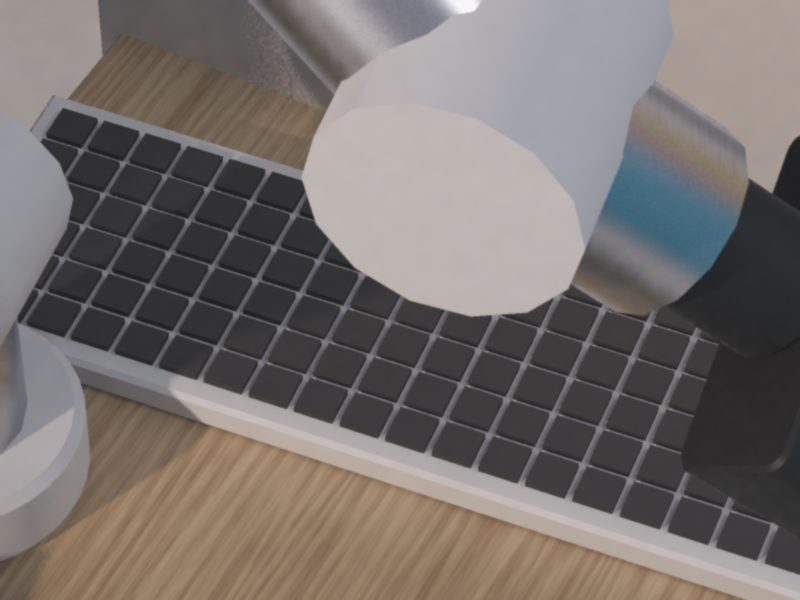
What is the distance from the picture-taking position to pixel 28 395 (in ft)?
3.969

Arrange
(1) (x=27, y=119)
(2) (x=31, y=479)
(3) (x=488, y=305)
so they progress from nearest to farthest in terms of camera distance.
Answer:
(3) (x=488, y=305) < (2) (x=31, y=479) < (1) (x=27, y=119)

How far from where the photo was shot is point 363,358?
1.247 meters

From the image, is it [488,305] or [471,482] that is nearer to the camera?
[488,305]

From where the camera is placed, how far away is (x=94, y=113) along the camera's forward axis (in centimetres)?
133.7

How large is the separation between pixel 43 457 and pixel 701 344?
0.859ft

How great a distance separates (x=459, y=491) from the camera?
121.2cm

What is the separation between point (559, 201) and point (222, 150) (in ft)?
1.644

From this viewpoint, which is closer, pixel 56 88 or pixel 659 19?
pixel 659 19

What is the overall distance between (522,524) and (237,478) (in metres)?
0.111

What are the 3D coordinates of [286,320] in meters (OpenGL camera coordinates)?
(-0.045, -0.008, -1.263)

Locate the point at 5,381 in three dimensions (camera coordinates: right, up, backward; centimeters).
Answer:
(-14.4, -3.0, -116.9)

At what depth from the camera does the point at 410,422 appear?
1226 mm

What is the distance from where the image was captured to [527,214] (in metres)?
0.845

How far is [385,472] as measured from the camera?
1222 millimetres

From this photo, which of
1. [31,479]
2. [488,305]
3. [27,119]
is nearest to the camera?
[488,305]

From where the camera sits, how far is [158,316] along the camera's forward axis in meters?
1.260

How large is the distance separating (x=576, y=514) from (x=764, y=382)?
11.12 inches

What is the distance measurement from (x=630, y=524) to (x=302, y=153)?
240mm

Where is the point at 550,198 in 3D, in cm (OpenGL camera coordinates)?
(3.9, 2.7, -83.8)

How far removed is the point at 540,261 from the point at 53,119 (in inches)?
20.26

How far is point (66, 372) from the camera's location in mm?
1217

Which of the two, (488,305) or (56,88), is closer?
(488,305)
